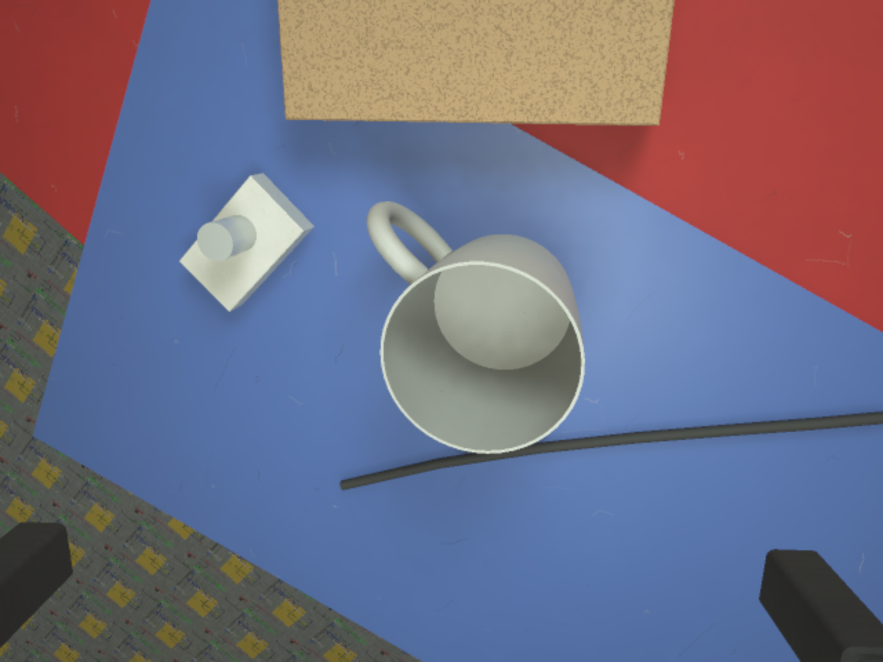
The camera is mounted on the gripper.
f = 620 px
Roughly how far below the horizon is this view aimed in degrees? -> 68
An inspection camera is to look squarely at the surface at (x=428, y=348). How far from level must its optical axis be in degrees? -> 4
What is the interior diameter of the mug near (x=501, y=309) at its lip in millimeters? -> 80
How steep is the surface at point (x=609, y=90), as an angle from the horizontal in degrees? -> 0
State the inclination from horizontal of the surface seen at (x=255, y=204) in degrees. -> 0
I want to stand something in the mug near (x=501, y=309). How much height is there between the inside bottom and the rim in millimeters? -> 79
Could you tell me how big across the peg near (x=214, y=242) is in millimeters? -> 19
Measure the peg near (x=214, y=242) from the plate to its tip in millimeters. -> 25
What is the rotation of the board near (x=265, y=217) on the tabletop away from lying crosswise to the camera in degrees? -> 44
